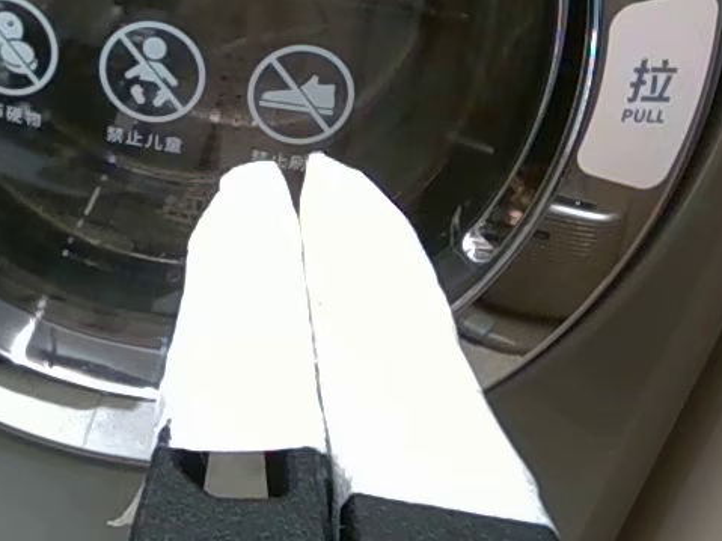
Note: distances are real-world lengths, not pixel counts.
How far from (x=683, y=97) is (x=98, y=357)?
345 millimetres

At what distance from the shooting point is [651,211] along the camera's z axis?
523 mm

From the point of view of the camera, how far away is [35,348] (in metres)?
0.56

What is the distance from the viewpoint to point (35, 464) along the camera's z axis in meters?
0.64

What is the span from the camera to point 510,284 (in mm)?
545

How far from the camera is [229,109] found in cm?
49.3

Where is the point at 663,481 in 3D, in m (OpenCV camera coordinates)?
(0.201, 0.142, 0.702)

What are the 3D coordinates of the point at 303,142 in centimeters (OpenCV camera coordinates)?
(-3.1, -6.6, 50.5)

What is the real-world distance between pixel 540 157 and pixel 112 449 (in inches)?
12.48

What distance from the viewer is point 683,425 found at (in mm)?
679

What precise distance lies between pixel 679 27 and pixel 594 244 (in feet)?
0.39

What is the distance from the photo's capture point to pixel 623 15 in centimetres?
46.3

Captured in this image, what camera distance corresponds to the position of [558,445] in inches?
24.67

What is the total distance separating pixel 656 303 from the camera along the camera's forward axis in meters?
0.57

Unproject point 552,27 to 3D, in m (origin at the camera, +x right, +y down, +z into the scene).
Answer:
(0.089, -0.115, 0.476)

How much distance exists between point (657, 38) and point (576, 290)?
5.65 inches

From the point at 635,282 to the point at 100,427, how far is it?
32.4cm
